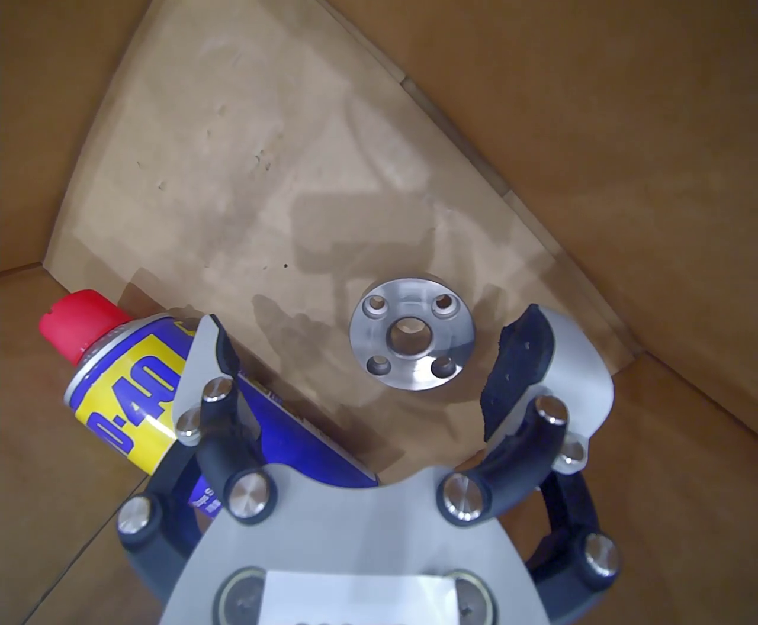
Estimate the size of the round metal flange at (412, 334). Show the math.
Physical span ~ 5.4 cm
Edges: (349, 334), (474, 334)
Apparent span = 474 - 349 = 125 px
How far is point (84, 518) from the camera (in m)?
0.115
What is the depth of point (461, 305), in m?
0.116
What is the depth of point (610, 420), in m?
0.127
